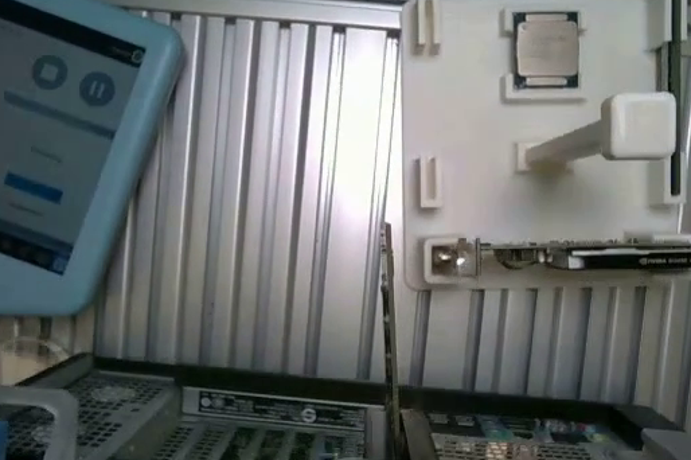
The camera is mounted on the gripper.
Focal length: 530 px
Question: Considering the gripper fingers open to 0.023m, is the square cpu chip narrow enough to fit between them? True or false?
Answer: false

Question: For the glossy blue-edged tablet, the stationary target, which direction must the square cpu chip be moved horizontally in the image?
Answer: left

